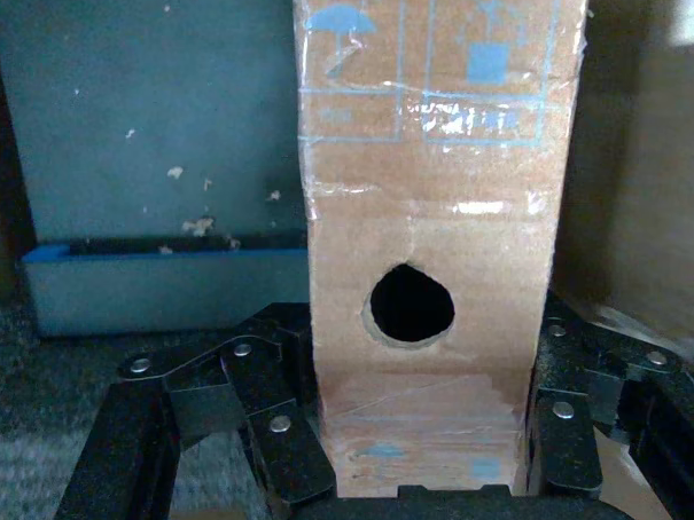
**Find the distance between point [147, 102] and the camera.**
~221mm

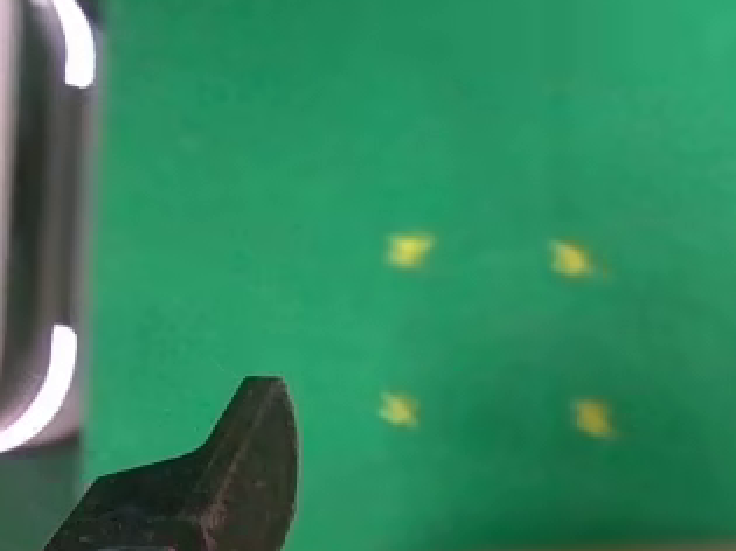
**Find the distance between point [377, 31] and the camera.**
~461mm

